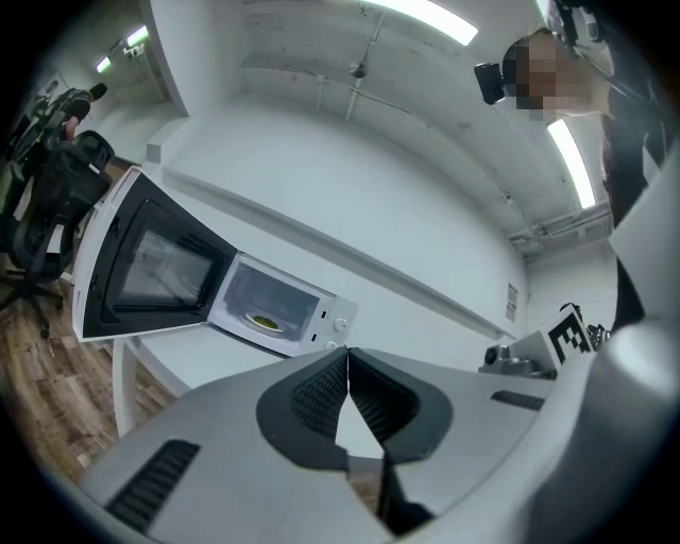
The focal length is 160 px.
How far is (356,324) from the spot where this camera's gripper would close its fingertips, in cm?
128.8

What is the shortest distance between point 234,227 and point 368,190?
1.272 meters

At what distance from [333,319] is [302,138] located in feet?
6.016

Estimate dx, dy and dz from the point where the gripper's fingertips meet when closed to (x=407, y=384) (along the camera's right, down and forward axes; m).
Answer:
(0.020, -0.004, -0.051)

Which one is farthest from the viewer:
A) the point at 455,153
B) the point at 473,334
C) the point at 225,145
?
the point at 473,334

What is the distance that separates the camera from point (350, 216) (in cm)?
134.3

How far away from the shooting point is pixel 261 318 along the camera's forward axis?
0.535m

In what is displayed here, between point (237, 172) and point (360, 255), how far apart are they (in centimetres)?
137.2

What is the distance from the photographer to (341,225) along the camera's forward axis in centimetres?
131.1

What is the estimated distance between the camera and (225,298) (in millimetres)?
492

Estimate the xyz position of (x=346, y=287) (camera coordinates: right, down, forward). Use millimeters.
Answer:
(36, 132, 1371)

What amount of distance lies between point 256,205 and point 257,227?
19.4 centimetres

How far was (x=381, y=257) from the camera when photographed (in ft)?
4.428

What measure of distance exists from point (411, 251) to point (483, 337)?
5.604 ft

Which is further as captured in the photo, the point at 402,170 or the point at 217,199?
the point at 402,170

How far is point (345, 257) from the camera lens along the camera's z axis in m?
1.410

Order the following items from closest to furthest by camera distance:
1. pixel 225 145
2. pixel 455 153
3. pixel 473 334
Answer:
pixel 225 145 → pixel 455 153 → pixel 473 334

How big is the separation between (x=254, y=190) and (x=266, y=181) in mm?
136

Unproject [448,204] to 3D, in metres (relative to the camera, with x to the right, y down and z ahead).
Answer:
(1.309, -0.836, 1.685)

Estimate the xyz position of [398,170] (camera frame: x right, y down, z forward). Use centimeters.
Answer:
(63.3, -114.7, 157.8)

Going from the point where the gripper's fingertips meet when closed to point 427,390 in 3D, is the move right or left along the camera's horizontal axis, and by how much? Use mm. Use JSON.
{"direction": "right", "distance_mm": 27}

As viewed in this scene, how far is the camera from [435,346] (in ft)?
4.851

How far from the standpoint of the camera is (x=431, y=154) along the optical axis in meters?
1.609

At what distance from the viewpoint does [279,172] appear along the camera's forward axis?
4.146ft

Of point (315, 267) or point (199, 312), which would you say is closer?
point (199, 312)

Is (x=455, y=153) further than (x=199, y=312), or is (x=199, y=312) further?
(x=455, y=153)

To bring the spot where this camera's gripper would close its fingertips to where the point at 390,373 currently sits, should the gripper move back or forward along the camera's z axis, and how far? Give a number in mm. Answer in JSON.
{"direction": "back", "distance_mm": 39}
